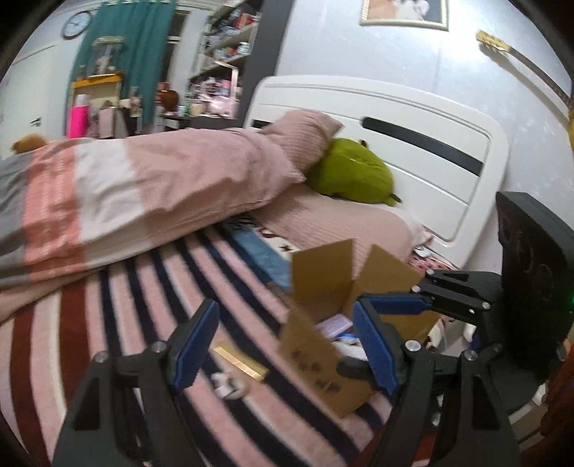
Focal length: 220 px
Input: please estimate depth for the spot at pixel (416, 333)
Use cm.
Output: The depth is 25.9 centimeters.
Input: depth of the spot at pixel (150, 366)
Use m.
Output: It's roughly 0.061 meters from the lens.
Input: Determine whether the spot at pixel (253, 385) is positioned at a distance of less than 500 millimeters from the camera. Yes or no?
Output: yes
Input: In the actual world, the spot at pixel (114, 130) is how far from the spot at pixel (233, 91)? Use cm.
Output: ~132.6 centimeters
